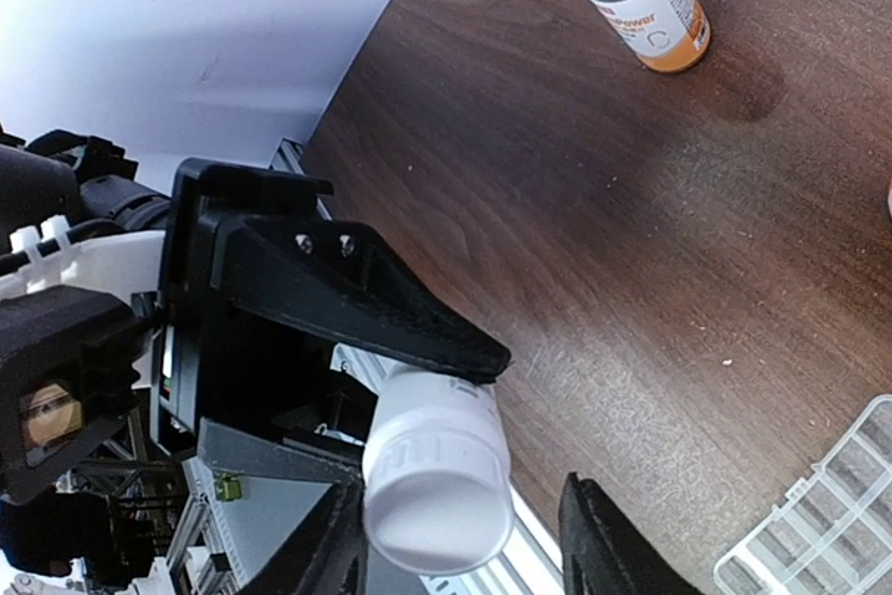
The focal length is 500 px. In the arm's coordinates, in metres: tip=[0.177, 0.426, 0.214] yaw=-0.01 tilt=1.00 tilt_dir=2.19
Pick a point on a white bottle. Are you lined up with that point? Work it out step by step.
White bottle: at (436, 458)
Spot straight below the gripper: (462, 505)
Gap right in the image ≈ 0.004 m
Gap up in the image ≈ 0.011 m
Image right, in the arm's axes = (cos(yaw), sin(yaw)) = (cos(-0.01), sin(-0.01)) = (1.000, -0.010)
Image up, in the arm's axes = (-sin(yaw), cos(yaw)) = (0.010, 1.000)
Move = gap right × image right + gap up × image up = 0.004 × (1.000, -0.010) + 0.011 × (0.010, 1.000) = (0.004, 0.011) m
Target = tip + move = (0.177, 0.426) + (0.004, 0.011) = (0.181, 0.437) m
Length of the move = √(0.004² + 0.011²) = 0.012 m
Lined up (within 0.02 m)? 0.012 < 0.02, so yes
